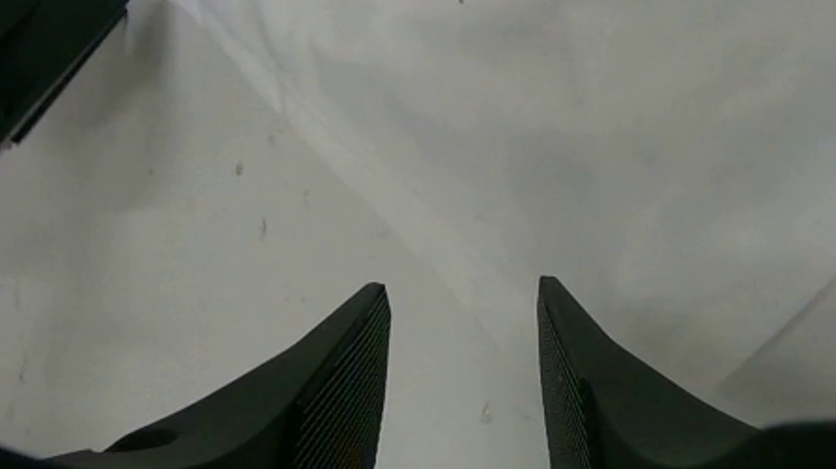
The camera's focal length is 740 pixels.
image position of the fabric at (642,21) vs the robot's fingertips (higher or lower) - Higher.
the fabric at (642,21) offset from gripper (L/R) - Right by 2 in.
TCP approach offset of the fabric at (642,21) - 3 in.
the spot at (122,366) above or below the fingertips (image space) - Below.
